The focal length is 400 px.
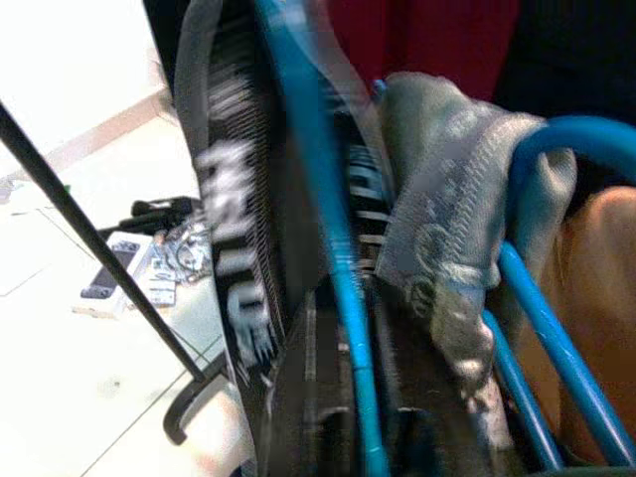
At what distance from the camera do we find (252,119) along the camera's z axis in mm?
120

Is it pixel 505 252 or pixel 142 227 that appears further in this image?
pixel 142 227

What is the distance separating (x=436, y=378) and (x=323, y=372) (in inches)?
0.78

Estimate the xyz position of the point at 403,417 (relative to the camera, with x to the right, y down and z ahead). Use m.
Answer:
(0.014, 0.029, 0.065)

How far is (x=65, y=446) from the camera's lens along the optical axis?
0.760 m

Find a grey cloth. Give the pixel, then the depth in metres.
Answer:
(447, 220), 0.103 metres

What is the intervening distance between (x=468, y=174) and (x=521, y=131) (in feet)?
0.062

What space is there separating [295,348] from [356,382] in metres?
0.014

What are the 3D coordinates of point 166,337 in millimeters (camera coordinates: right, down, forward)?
(-220, 146, 584)

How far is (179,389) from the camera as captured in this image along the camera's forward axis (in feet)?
2.683

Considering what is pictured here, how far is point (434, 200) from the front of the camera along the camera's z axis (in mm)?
105

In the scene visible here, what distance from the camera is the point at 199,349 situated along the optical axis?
0.849m

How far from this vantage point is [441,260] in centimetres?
10.4

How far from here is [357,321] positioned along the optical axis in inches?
3.20

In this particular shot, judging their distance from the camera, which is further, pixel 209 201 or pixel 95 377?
pixel 95 377

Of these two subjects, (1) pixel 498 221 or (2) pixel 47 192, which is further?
(2) pixel 47 192

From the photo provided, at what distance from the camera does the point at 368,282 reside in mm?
104

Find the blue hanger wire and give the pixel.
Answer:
(333, 239)

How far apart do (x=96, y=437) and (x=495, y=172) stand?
91.3 centimetres
